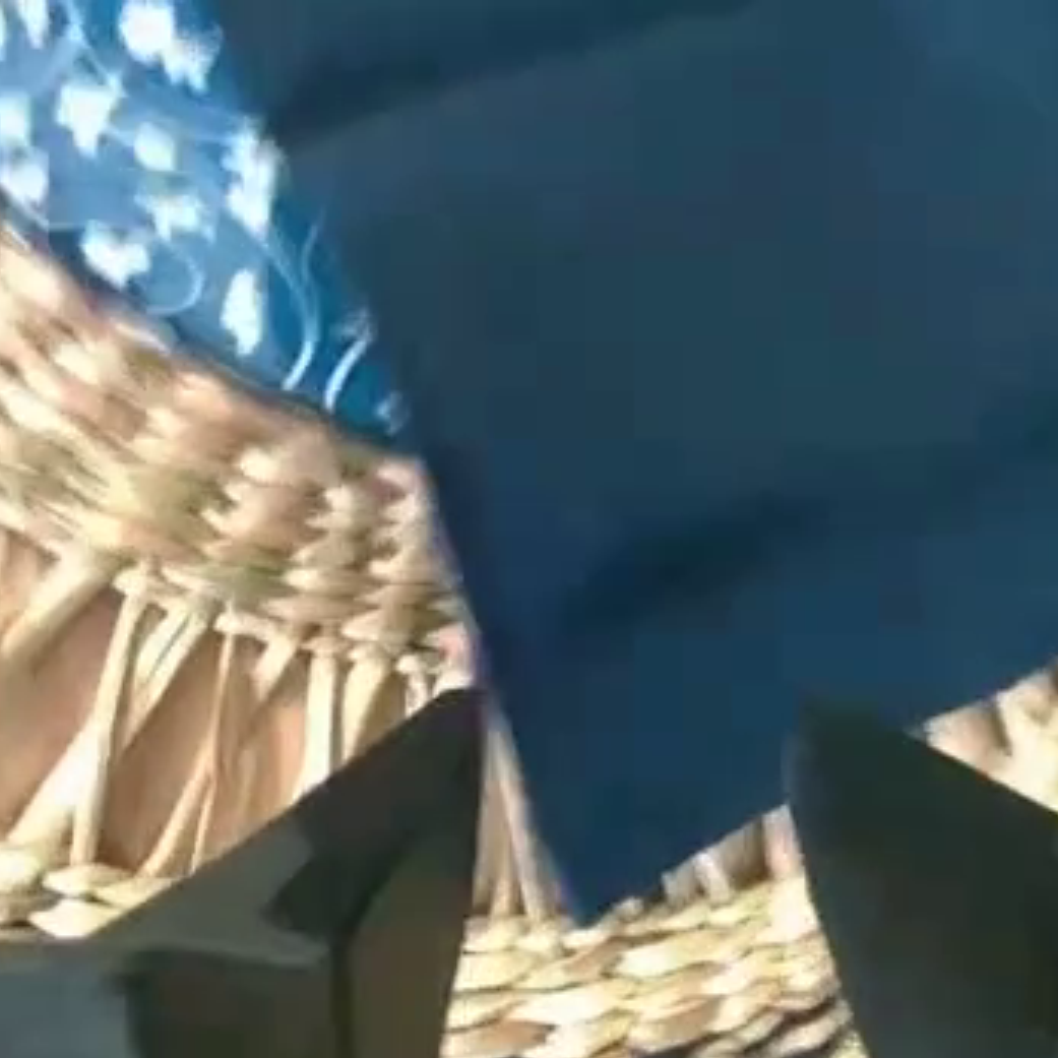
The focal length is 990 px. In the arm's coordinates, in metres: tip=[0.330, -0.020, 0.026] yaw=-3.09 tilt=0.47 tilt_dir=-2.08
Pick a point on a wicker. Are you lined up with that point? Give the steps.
Wicker: at (10, 599)
Going straight down, the gripper lands at: (559, 702)
Offset right in the picture: about -0.070 m
Offset up in the picture: about 0.015 m
Picture right, in the arm's axes = (cos(yaw), sin(yaw)) = (cos(-3.09), sin(-3.09)) = (-0.999, -0.052)
Picture up, in the arm's axes = (-sin(yaw), cos(yaw)) = (0.052, -0.999)
Move = offset right * picture right + offset up * picture up = -0.070 * (-0.999, -0.052) + 0.015 * (0.052, -0.999) = (0.071, -0.011) m
Target = tip + move = (0.330, -0.020) + (0.071, -0.011) = (0.401, -0.031) m
Distance to move = sqrt(0.071^2 + (-0.011)^2) = 0.072 m
Lined up (within 0.02 m)? 0.072 >= 0.02, so no
